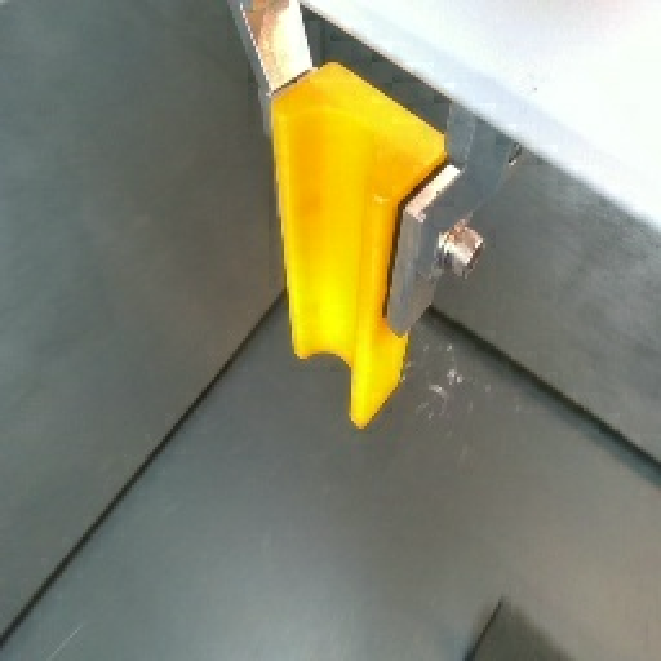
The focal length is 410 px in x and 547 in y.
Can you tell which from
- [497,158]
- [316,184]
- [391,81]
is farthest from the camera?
[391,81]

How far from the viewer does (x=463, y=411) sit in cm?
27.8

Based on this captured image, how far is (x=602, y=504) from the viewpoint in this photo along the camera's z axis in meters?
0.245

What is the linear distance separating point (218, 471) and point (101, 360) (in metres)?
0.091

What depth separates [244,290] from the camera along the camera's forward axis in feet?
1.002

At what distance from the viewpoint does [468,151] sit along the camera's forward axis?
96 millimetres

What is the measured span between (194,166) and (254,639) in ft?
0.758

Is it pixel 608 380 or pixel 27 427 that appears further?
pixel 608 380

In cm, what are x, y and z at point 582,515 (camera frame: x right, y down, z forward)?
(15.8, 8.3, 24.4)

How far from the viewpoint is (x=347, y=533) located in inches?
9.76

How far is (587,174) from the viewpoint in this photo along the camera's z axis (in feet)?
0.214

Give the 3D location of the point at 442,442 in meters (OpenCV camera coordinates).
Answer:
(0.080, 0.055, 0.269)

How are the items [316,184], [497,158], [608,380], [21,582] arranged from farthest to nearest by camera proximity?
[608,380], [21,582], [316,184], [497,158]

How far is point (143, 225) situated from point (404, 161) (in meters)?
0.209

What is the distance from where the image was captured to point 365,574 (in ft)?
0.778

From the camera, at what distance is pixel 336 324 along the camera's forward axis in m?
0.178

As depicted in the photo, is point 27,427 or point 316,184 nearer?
point 316,184

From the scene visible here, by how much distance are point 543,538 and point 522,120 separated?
0.230m

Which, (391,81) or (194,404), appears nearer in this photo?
(194,404)

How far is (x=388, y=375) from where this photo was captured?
0.568 ft

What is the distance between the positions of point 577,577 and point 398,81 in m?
0.278

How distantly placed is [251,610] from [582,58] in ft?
0.796

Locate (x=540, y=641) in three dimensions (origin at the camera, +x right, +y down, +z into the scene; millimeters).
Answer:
(101, 107, 185)
